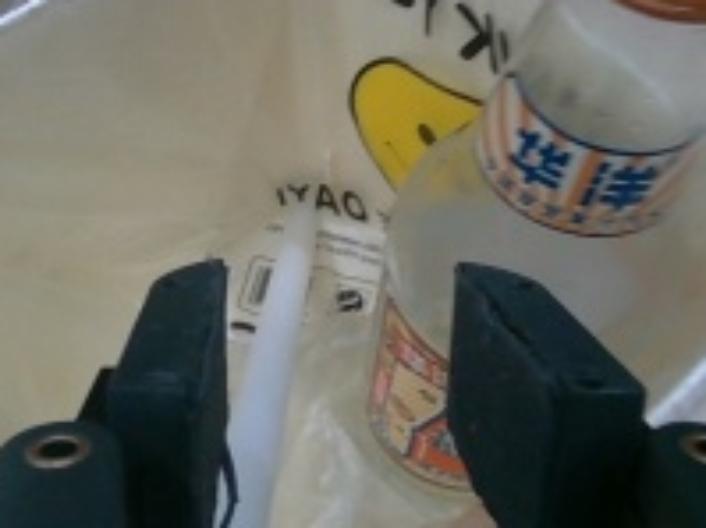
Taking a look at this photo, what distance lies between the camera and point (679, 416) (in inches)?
5.10

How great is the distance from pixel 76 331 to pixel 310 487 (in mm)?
94

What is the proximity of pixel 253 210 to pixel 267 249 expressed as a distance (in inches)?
0.65

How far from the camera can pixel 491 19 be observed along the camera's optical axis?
0.20 m

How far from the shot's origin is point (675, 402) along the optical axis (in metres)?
0.13

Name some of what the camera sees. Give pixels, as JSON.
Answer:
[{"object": "long white plastic straw", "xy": [267, 380]}]

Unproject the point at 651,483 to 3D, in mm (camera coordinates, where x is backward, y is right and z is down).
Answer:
(-72, 27, 20)

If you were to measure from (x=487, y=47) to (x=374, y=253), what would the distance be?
0.375 feet

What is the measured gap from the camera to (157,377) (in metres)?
0.07

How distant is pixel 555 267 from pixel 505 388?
0.197 ft

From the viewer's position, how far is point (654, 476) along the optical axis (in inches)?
2.83

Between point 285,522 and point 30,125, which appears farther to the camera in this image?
point 285,522

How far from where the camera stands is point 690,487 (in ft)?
0.22

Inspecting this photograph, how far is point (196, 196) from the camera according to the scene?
26.8 centimetres

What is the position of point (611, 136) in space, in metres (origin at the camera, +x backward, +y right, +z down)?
(-0.119, 0.038, -0.019)

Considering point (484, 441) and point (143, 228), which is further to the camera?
point (143, 228)

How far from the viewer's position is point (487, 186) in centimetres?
14.0

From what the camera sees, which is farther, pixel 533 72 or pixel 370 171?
pixel 370 171
